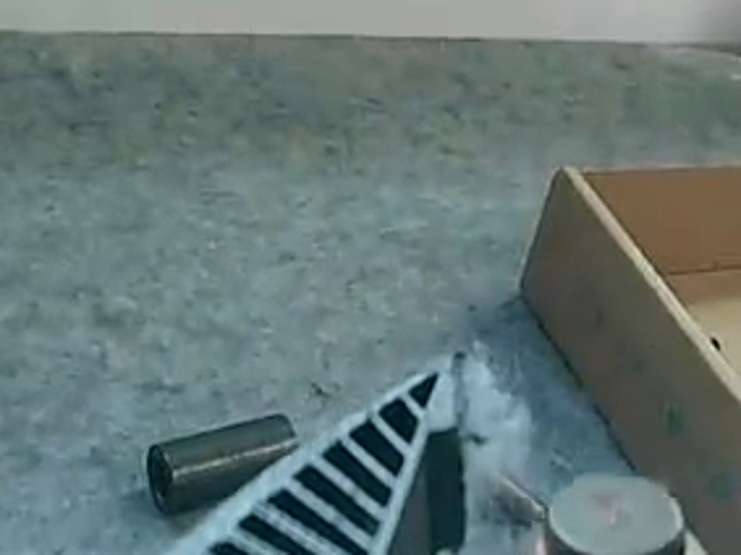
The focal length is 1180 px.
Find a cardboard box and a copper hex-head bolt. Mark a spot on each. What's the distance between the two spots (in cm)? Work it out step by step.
Cardboard box: at (645, 289), depth ≈ 33.6 cm
Copper hex-head bolt: at (616, 537), depth ≈ 12.1 cm
Offset in the image plane ≈ 2.6 cm
Depth offset = 33.6 − 12.1 = 21.5 cm
Straight-line distance = √(offset in the image plane² + depth offset²) = √(2.6² + 21.5²) = 21.7 cm
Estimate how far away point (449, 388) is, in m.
0.132
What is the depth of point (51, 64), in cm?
44.5
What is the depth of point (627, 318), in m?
0.345
